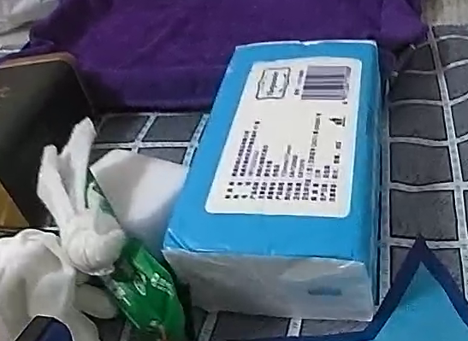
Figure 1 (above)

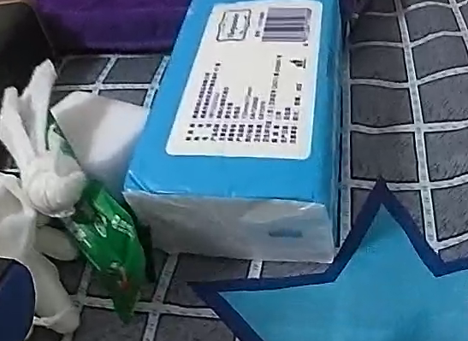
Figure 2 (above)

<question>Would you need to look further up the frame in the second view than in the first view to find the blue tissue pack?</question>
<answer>yes</answer>
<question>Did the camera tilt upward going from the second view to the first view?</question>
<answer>yes</answer>
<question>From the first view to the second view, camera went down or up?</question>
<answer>down</answer>
